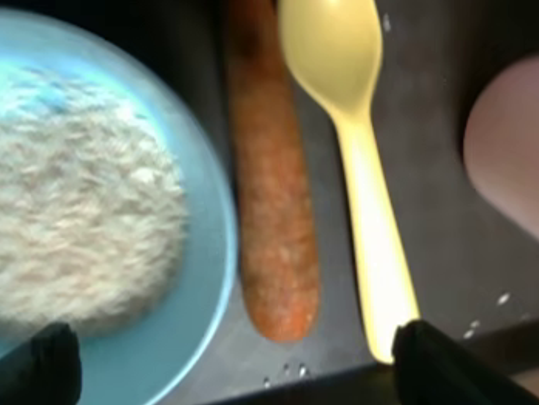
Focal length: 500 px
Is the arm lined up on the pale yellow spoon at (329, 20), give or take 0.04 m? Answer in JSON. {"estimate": false}
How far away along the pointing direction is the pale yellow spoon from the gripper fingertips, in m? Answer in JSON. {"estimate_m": 0.09}
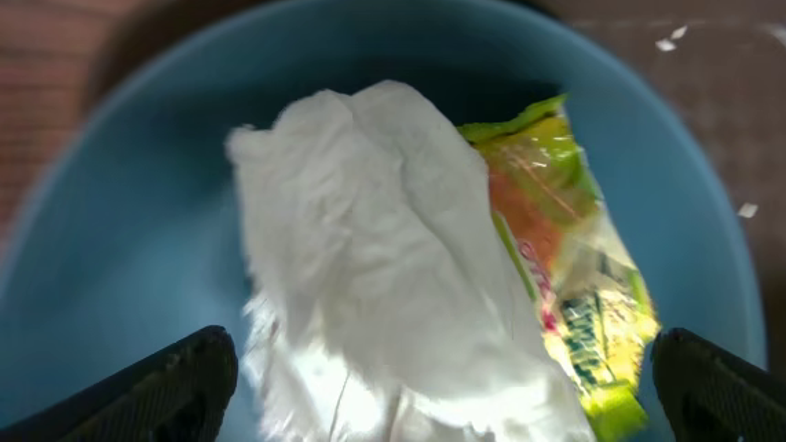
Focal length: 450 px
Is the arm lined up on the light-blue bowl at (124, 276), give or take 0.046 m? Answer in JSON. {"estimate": false}
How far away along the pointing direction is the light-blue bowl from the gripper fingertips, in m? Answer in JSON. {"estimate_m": 0.03}
